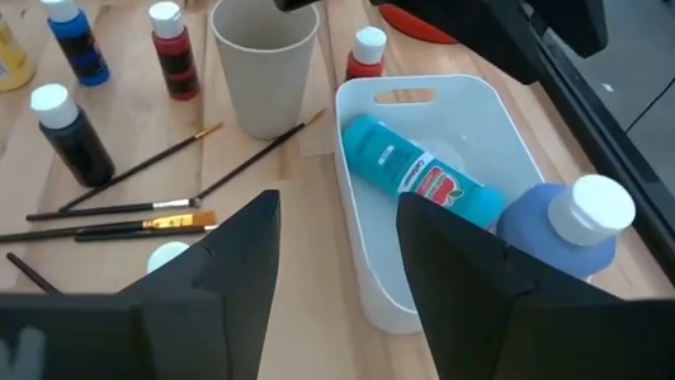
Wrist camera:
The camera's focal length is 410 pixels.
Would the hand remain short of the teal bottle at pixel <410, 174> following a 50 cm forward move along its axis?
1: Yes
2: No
2
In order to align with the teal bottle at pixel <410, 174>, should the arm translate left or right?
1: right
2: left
1
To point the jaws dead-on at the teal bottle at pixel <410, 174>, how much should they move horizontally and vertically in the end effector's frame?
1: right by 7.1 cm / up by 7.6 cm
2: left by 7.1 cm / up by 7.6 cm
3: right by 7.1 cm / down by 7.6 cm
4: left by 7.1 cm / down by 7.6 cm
3
